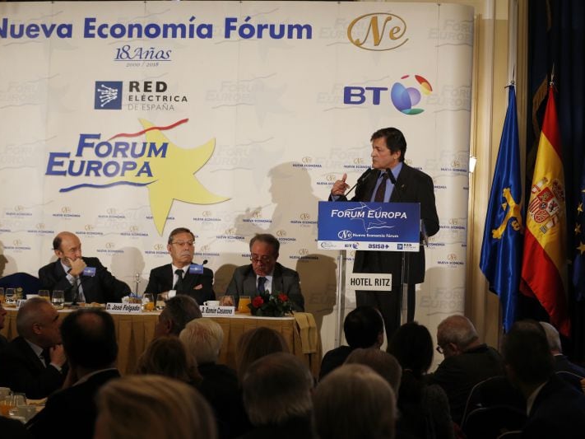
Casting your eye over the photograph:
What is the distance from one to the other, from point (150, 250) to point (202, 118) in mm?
1440

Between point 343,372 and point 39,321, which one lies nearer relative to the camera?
point 343,372

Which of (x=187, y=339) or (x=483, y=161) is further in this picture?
(x=483, y=161)

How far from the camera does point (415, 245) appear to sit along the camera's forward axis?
654cm

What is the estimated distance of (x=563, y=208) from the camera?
825 centimetres

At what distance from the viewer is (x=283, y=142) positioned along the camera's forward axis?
8.75 meters

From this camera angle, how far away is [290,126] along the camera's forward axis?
28.7ft

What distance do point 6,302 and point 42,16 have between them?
360 cm

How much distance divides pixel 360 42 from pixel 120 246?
3.17m

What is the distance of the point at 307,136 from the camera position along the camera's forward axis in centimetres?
873

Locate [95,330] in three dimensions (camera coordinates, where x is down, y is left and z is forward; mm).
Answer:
(394, 701, 3122)

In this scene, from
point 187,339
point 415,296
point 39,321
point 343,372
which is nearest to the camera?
point 343,372

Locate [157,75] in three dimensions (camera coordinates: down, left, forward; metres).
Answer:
(-1.47, 1.38, 8.97)

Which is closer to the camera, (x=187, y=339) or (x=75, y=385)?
(x=75, y=385)

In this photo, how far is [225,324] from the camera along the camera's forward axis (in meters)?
6.54

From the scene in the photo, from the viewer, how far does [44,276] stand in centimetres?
801

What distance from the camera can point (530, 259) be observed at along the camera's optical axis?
27.0 ft

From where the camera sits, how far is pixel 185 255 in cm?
789

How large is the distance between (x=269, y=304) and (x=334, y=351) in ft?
7.29

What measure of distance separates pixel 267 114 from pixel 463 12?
2174mm

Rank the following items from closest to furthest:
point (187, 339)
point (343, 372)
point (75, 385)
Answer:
point (343, 372)
point (75, 385)
point (187, 339)

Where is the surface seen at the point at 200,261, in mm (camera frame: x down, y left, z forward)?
(418, 919, 8762)

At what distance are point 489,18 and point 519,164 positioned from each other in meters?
1.68
